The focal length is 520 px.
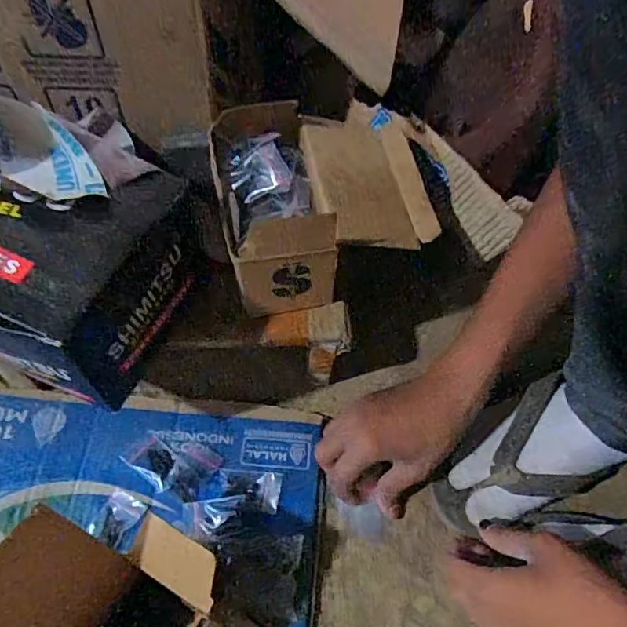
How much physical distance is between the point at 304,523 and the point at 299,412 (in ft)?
0.322

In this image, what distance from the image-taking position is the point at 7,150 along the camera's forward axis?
34.8 centimetres

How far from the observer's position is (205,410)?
0.453 m

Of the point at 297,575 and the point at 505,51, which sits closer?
the point at 297,575

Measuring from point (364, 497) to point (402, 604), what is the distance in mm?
87

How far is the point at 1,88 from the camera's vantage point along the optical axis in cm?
41.1

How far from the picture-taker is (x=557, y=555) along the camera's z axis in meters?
0.322

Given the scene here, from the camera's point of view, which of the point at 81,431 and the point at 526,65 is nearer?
the point at 81,431

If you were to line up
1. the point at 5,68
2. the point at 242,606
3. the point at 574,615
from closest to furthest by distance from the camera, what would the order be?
the point at 574,615 → the point at 242,606 → the point at 5,68

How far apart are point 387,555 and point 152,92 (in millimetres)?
402

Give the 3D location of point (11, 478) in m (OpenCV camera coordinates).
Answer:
(-0.244, 0.135, 0.409)

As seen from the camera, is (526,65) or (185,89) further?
(526,65)

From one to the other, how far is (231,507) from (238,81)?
1.071 feet

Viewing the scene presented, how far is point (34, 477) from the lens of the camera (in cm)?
41.1

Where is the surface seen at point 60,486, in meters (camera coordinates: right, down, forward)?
(-0.205, 0.141, 0.409)

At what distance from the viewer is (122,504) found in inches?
15.81

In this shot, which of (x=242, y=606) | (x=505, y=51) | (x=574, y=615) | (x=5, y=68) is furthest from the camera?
(x=505, y=51)

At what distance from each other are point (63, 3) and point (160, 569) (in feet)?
1.218

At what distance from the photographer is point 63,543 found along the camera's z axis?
0.944 feet

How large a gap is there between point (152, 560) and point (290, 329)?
0.192 meters

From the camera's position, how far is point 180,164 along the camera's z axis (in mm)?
451

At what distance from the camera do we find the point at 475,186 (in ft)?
1.508

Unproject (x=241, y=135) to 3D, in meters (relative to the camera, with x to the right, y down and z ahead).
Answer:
(-0.055, -0.134, 0.425)
